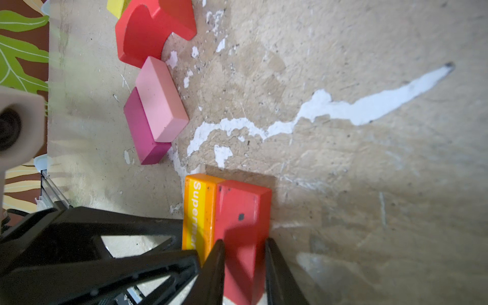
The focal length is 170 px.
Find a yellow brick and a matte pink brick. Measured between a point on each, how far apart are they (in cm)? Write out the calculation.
Yellow brick: at (200, 183), depth ~ 10.7 cm
Matte pink brick: at (166, 116), depth ~ 12.6 cm
Gap in the image plane ~ 5.2 cm
Depth gap = 12.6 - 10.7 = 1.9 cm
Total distance = sqrt(gap in the image plane**2 + depth gap**2) = sqrt(5.2**2 + 1.9**2) = 5.5 cm
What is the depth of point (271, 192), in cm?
9.7
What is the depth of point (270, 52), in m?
0.097
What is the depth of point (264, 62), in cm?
9.9
